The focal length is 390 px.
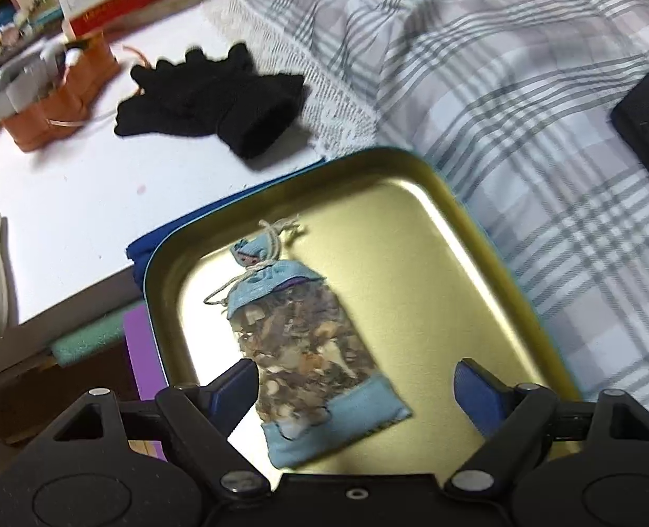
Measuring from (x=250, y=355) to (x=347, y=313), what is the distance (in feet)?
0.216

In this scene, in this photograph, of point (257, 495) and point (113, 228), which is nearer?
point (257, 495)

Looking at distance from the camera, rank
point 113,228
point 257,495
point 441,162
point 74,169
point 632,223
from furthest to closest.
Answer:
point 74,169 > point 113,228 > point 441,162 > point 632,223 > point 257,495

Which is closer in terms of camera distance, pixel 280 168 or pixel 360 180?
pixel 360 180

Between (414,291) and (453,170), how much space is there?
3.16 inches

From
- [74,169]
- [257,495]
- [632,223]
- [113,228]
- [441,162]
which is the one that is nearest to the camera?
[257,495]

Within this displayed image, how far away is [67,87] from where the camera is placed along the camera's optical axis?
0.347m

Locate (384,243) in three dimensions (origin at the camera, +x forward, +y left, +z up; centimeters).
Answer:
(24.8, -3.8, 1.3)

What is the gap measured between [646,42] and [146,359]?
48.4 cm

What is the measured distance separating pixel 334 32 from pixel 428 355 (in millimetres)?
291

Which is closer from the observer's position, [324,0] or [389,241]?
[389,241]

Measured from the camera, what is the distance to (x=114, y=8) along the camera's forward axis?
1.419ft

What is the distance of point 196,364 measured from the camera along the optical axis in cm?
22.5

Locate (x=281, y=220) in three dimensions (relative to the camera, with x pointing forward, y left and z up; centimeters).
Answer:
(26.2, 2.9, 2.9)

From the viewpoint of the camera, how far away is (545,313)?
19.2cm

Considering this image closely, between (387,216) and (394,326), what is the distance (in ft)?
0.246

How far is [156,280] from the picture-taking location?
0.234 m

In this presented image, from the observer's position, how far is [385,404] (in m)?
0.192

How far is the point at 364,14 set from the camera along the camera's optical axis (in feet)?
0.963

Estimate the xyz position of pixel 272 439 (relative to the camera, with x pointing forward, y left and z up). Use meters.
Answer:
(0.182, 0.027, -0.088)

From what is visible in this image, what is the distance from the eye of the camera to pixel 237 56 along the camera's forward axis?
359 mm

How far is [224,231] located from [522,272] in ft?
0.615

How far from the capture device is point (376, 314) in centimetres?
23.0
